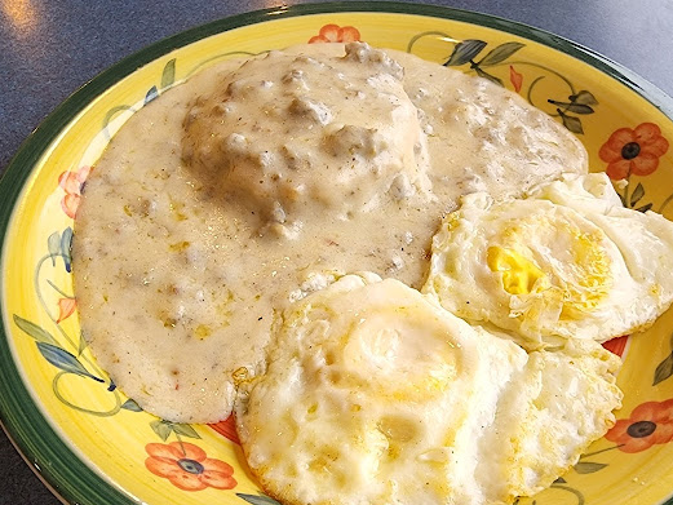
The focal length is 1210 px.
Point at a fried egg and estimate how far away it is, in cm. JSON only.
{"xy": [414, 408], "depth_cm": 37.9}
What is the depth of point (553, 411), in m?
0.395
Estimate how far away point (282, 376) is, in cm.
39.8
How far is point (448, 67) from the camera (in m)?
0.513
